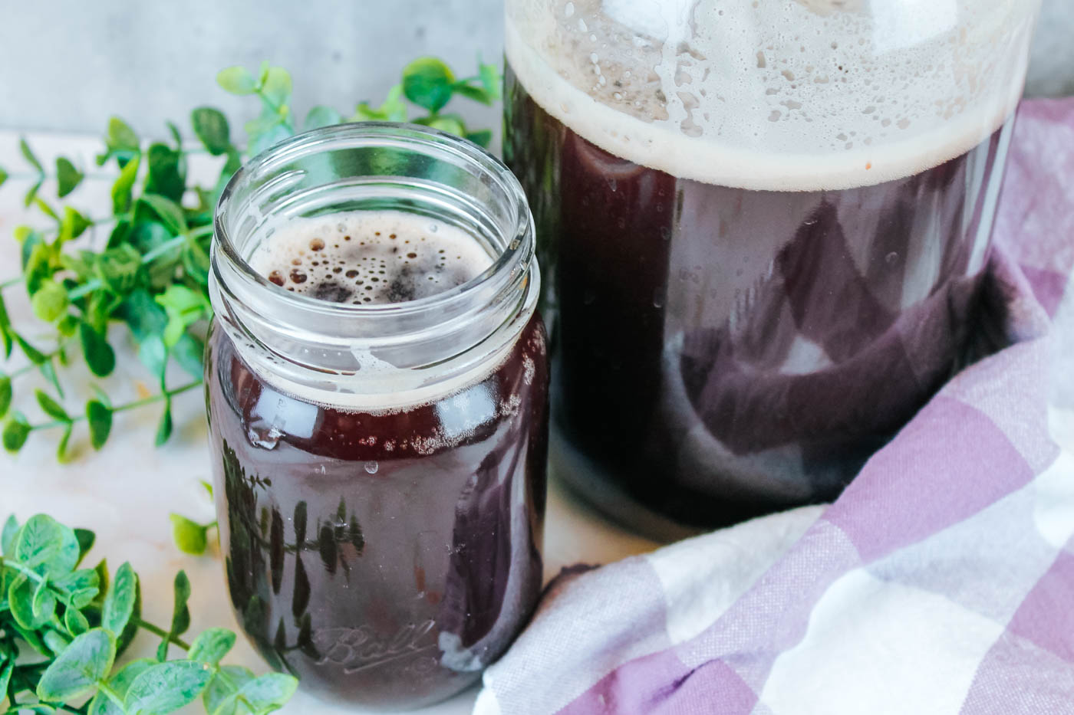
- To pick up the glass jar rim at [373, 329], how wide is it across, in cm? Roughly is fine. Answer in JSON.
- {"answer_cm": 7}
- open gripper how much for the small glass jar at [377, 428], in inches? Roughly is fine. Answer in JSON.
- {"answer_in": 3}
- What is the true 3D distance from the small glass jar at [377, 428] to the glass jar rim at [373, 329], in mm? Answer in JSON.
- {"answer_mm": 26}
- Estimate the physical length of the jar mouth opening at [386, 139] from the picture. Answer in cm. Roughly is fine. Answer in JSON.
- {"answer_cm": 7}
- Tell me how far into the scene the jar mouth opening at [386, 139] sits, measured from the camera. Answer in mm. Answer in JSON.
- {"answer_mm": 456}
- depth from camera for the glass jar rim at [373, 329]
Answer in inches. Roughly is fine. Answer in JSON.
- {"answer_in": 16}
